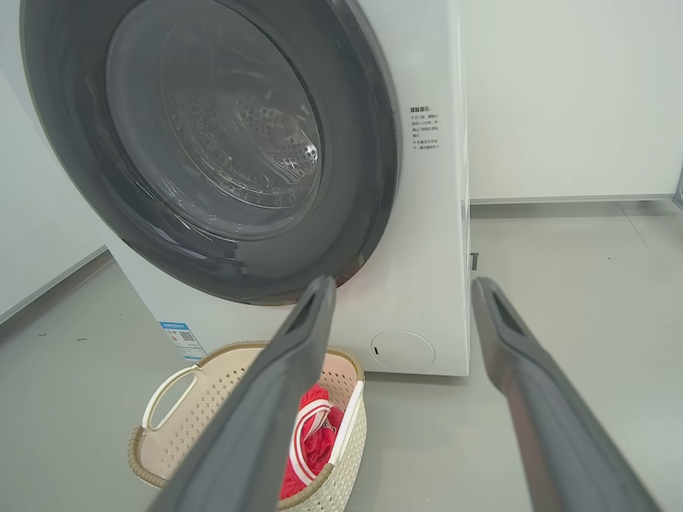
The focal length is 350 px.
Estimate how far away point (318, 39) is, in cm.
29.6
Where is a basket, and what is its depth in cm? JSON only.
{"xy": [160, 441], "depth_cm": 43.4}
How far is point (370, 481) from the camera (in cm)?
46.3
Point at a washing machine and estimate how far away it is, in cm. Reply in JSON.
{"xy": [252, 119], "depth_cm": 42.3}
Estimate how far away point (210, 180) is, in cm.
48.5
